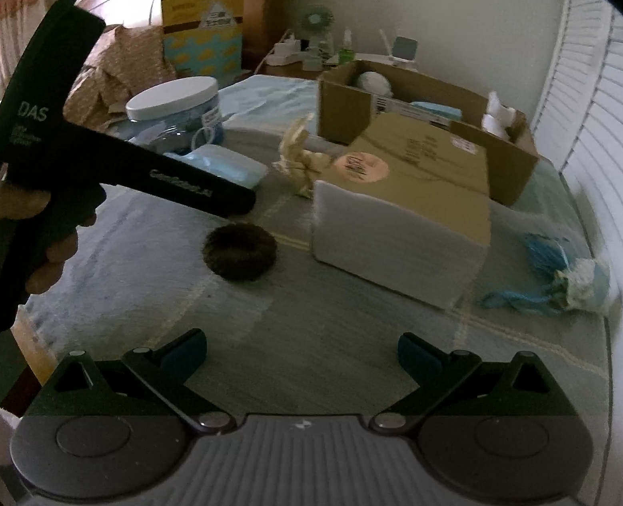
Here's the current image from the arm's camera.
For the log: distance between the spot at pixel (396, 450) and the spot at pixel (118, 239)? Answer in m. Approximately 0.234m.
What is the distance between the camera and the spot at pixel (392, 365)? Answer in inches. Approximately 5.7in.
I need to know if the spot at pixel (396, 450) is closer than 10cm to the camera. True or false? True.
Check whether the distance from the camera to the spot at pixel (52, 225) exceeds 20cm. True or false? False.
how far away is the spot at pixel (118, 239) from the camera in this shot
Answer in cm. Approximately 20.0cm.
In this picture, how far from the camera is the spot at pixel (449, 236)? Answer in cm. Approximately 13.2cm.
